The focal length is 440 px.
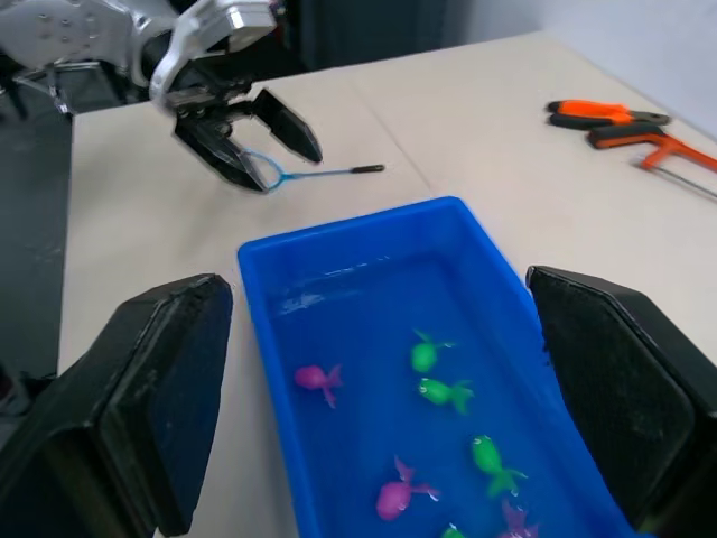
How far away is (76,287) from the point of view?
383 millimetres

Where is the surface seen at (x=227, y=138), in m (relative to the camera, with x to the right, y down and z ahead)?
(-0.098, -0.097, 0.330)

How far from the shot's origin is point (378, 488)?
267 millimetres

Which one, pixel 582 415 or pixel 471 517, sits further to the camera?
pixel 471 517

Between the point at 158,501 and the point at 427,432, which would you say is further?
the point at 427,432

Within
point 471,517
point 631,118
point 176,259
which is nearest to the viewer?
point 471,517

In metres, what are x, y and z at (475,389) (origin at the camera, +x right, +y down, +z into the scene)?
(0.083, 0.087, 0.307)

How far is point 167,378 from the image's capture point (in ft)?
0.205

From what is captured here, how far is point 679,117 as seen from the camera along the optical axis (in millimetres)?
642

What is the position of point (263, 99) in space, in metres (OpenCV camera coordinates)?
(-0.075, -0.134, 0.349)

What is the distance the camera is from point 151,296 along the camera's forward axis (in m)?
0.076

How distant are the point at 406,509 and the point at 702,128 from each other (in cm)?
65.7

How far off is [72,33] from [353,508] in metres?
0.374

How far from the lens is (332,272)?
38.0 cm

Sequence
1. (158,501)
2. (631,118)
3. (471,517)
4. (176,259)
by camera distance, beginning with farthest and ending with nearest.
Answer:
(631,118) → (176,259) → (471,517) → (158,501)

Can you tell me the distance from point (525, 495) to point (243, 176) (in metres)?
0.286

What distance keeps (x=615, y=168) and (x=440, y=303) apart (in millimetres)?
314

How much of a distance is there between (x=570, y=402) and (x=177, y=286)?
0.256 ft

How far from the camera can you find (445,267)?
1.271 ft

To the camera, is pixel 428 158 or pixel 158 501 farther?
pixel 428 158

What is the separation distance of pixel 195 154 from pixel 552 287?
29.6 cm

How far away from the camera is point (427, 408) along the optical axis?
0.300 metres

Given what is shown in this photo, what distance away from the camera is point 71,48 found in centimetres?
31.4
